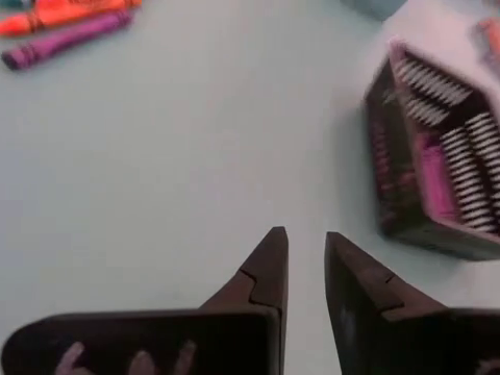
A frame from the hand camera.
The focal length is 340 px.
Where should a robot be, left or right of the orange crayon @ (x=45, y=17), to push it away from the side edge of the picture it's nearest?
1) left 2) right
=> 1
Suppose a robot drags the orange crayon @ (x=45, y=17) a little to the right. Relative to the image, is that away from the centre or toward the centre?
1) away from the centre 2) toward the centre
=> 2
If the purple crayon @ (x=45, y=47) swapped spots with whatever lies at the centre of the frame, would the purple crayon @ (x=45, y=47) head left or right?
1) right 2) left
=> 1
